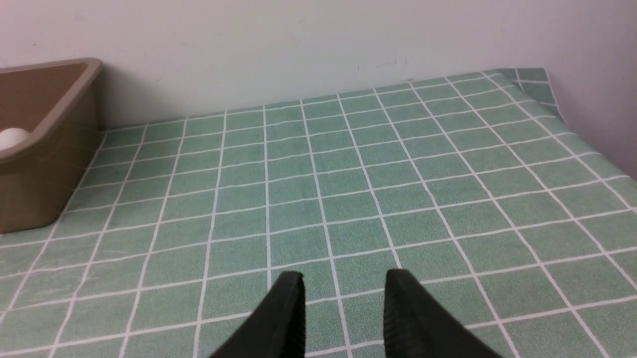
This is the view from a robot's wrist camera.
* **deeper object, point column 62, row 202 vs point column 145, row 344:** point column 62, row 202
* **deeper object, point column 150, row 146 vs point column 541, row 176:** point column 150, row 146
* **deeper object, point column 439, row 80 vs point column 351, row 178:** point column 439, row 80
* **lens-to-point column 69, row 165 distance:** 44.2 cm
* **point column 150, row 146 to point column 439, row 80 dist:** 36.7 cm
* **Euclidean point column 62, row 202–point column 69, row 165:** 3.8 cm
